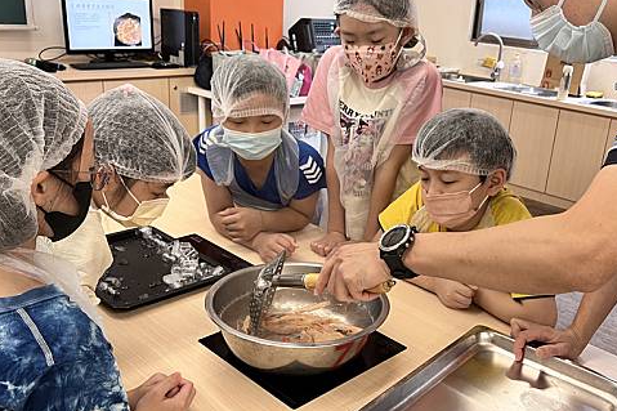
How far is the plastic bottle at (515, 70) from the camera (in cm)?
512.5
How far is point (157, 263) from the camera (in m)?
1.402
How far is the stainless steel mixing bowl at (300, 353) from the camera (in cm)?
107.0
